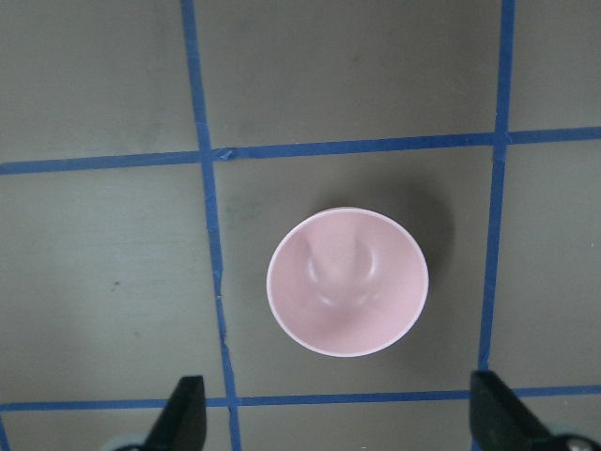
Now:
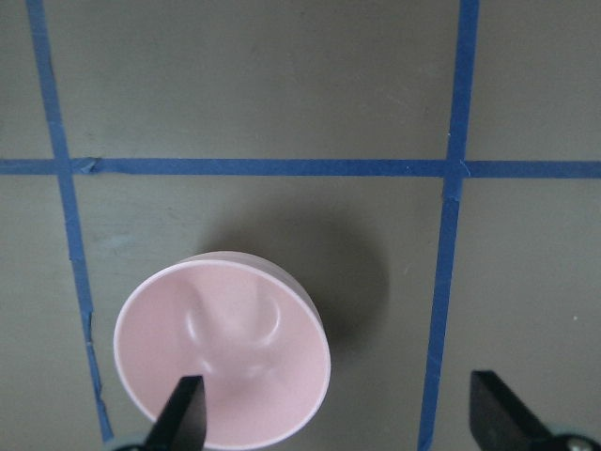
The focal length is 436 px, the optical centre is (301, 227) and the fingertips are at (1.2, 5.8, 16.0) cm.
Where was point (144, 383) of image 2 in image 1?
[286, 312]
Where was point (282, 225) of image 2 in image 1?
[373, 190]
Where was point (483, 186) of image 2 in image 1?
[522, 150]
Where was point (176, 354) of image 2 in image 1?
[303, 292]
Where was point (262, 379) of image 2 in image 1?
[366, 305]
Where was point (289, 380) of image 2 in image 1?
[390, 302]
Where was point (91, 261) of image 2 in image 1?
[223, 229]
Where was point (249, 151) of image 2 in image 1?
[349, 135]
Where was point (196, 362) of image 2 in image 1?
[317, 297]
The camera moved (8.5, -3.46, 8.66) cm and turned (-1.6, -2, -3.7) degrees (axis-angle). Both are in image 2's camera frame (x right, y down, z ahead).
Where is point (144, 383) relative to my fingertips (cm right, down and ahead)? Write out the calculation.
In image 1: (286, 312)
Lens distortion: small
Without the rotation = (286, 312) rotated by (1.6, 2, 3.7) degrees = (296, 299)
Disparity in x = 296 - 144 = 152 px
Pixels from centre = 296 - 301 = -5 px
Depth = (focal length * move right - pixels from centre * move ahead) / disparity = (436 * 8.5 - (-5) * 8.66) / 152 = (3706 - (-43.3)) / 152 = 3749.3 / 152 = 24.7 cm
Right of the camera = (x - centre x) * depth / focal length = (144 - 301) * 24.7 / 436 = -8.9 cm
Down from the camera = (y - centre y) * depth / focal length = (383 - 227) * 24.7 / 436 = 8.8 cm
From the fingertips = (right, down, depth) - fingertips = (-8.9, 8.8, 24.7) - (1.2, 5.8, 16.0) = (-10.1, 3.0, 8.7) cm
Between the fingers? no
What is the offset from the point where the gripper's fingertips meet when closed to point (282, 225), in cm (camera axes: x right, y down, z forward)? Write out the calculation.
In image 1: (373, 190)
Lens distortion: small
Without the rotation = (373, 190) rotated by (1.6, 2, 3.7) degrees = (392, 183)
Disparity in x = 392 - 282 = 110 px
Pixels from centre = 392 - 301 = 91 px
Depth = (focal length * move right - pixels from centre * move ahead) / disparity = (436 * 8.5 - 91 * 8.66) / 110 = (3706 - 788.06) / 110 = 2917.94 / 110 = 26.5 cm
Right of the camera = (x - centre x) * depth / focal length = (282 - 301) * 26.5 / 436 = -1.2 cm
Down from the camera = (y - centre y) * depth / focal length = (225 - 227) * 26.5 / 436 = -0.1 cm
From the fingertips = (right, down, depth) - fingertips = (-1.2, -0.1, 26.5) - (1.2, 5.8, 16.0) = (-2.4, -5.9, 10.5) cm
Between the fingers? no
